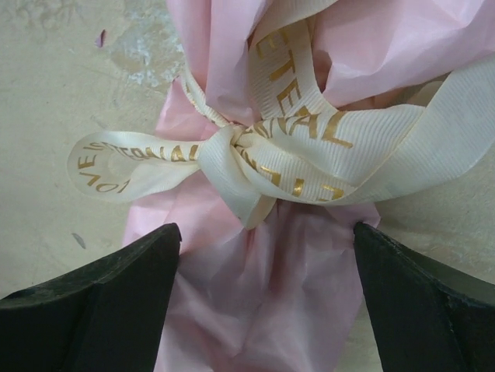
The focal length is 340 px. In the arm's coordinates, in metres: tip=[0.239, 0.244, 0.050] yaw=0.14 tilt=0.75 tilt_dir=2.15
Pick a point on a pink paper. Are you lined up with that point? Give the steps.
Pink paper: pixel (266, 300)
Going straight down, the gripper lands at: (265, 251)
Gap right in the image ≈ 0.005 m
Gap up in the image ≈ -0.018 m
Image right, in the arm's axes = (cos(yaw), sin(yaw)) = (cos(0.14), sin(0.14)) = (0.990, 0.140)
Image up, in the arm's axes = (-sin(yaw), cos(yaw)) = (-0.140, 0.990)
Move = gap right * image right + gap up * image up = 0.005 * (0.990, 0.140) + (-0.018) * (-0.140, 0.990) = (0.007, -0.017) m
New position = tip + move = (0.239, 0.244) + (0.007, -0.017) = (0.246, 0.227) m
Length of the move = sqrt(0.007^2 + (-0.017)^2) = 0.018 m
Lined up (within 0.02 m)? 0.018 < 0.02, so yes
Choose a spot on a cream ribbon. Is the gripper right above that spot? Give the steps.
Cream ribbon: pixel (317, 156)
Going straight down, the gripper lands at: (265, 251)
Gap right in the image ≈ 0.029 m
Gap up in the image ≈ 0.043 m
Image right, in the arm's axes = (cos(yaw), sin(yaw)) = (cos(0.14), sin(0.14)) = (0.990, 0.140)
Image up, in the arm's axes = (-sin(yaw), cos(yaw)) = (-0.140, 0.990)
Move = gap right * image right + gap up * image up = 0.029 * (0.990, 0.140) + 0.043 * (-0.140, 0.990) = (0.023, 0.047) m
New position = tip + move = (0.239, 0.244) + (0.023, 0.047) = (0.262, 0.291) m
Length of the move = sqrt(0.023^2 + 0.047^2) = 0.052 m
Lined up (within 0.02 m)? 0.052 >= 0.02, so no
